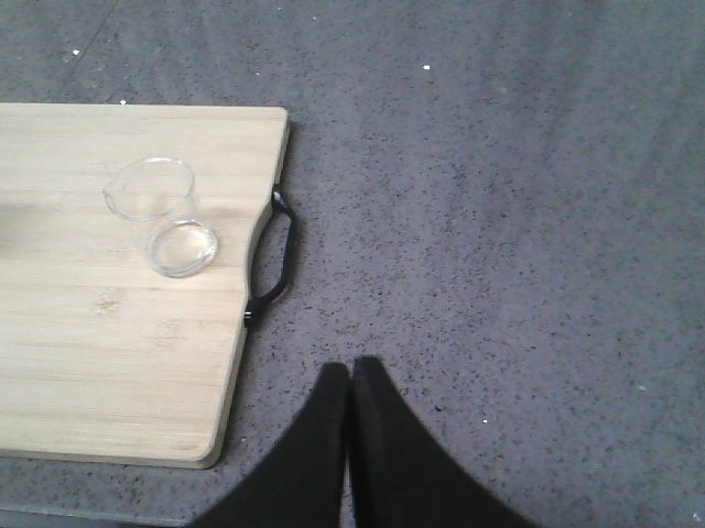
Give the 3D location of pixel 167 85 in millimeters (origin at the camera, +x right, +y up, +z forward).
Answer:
(-168, 149, 484)

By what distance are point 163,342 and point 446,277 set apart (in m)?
0.177

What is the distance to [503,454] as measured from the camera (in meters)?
0.284

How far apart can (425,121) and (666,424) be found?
0.901ft

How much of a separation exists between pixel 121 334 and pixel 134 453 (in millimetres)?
72

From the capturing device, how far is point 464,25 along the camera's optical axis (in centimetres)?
52.7

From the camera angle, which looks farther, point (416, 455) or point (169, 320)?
point (169, 320)

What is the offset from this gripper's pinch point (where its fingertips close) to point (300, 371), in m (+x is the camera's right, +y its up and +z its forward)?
(-0.034, -0.038, 0.197)

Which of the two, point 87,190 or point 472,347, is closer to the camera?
point 472,347

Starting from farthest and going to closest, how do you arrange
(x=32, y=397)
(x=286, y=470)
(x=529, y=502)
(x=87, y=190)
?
(x=87, y=190)
(x=32, y=397)
(x=529, y=502)
(x=286, y=470)

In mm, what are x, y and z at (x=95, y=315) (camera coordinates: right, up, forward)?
(-155, -37, 321)

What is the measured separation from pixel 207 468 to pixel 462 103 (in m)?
0.339

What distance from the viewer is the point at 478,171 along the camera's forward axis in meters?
0.409

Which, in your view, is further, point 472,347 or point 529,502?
point 472,347

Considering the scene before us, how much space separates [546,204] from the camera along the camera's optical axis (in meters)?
0.387

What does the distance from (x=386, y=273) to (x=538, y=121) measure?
0.640 ft

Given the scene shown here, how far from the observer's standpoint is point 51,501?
0.901ft

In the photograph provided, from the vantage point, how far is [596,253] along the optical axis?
36.0cm

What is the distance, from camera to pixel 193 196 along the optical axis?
37.0cm

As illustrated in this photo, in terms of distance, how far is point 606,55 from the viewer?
0.490 m

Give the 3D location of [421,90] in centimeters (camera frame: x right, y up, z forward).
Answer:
(5.6, 14.1, 47.0)

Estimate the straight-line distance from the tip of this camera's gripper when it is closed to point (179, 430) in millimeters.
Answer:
193

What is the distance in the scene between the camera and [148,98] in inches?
18.67

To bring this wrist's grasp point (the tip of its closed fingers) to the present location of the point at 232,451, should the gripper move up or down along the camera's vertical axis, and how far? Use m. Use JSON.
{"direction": "down", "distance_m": 0.074}

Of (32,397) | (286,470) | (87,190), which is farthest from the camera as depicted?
(87,190)

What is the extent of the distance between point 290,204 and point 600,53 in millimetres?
321

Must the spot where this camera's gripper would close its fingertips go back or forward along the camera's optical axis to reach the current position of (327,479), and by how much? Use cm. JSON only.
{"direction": "back", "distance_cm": 4.7}
